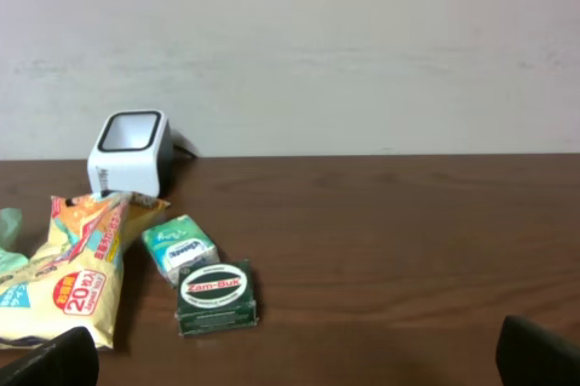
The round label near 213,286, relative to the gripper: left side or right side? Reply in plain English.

I'm going with left.

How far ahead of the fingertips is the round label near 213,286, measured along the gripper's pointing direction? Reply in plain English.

0.201 meters in the pointing direction.

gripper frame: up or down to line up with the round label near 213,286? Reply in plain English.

It's down in the gripper's frame.

